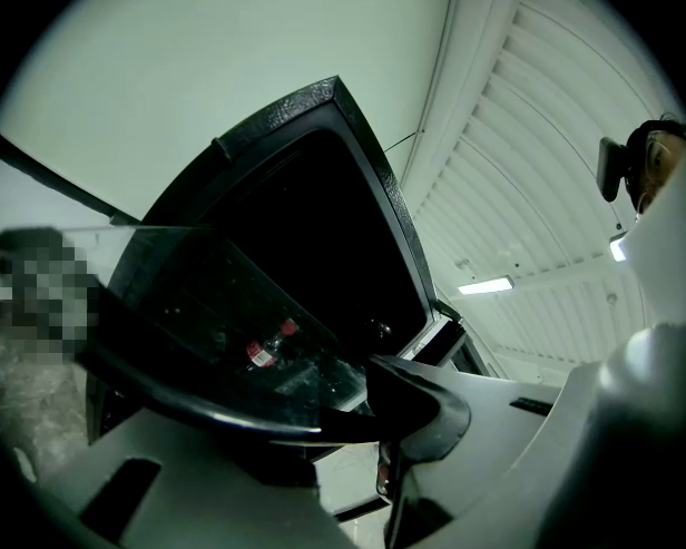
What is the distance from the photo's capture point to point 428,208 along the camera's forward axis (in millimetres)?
2422

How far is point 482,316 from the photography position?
9.078ft

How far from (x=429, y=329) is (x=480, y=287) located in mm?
2559

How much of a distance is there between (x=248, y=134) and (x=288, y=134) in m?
0.03

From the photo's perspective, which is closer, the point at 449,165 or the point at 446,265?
the point at 449,165

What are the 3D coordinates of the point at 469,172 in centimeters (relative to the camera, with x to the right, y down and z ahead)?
(139.6, -114.0, 143.7)

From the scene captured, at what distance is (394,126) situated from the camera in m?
1.04

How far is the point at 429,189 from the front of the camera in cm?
211.2

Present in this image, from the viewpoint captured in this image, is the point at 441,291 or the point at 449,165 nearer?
the point at 449,165

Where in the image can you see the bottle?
(266, 347)

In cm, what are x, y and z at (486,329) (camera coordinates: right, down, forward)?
(306.9, 115.7, 286.6)

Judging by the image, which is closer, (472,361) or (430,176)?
(472,361)

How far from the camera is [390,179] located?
145mm

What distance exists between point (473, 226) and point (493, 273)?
0.84 meters

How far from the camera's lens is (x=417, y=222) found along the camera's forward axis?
9.490 ft

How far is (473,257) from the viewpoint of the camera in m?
2.26

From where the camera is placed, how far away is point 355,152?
12.4cm

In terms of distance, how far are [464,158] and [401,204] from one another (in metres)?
2.10
